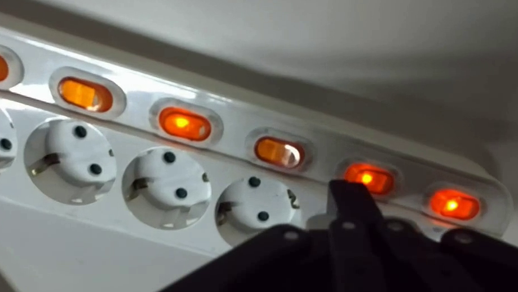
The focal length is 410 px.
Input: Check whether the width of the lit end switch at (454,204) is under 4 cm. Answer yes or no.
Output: yes
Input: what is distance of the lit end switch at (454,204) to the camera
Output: 18.8 cm
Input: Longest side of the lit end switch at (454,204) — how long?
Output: 2.5 cm
